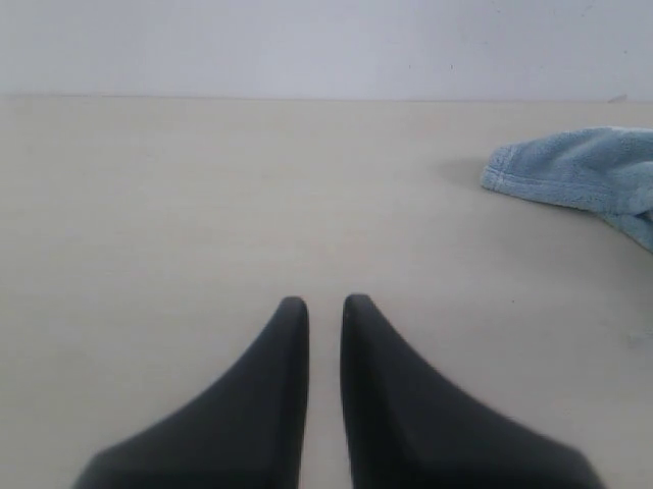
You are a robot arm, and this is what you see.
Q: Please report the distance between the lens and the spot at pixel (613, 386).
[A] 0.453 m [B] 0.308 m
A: B
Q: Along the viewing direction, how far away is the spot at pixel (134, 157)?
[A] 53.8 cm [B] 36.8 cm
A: A
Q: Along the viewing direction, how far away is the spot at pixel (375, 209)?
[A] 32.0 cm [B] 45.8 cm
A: B
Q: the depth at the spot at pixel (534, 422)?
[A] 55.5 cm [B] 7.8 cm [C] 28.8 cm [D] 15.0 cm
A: C
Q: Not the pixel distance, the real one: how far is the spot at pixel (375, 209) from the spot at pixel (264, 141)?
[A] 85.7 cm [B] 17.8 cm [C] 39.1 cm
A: B
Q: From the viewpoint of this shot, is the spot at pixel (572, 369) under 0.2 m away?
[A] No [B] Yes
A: A
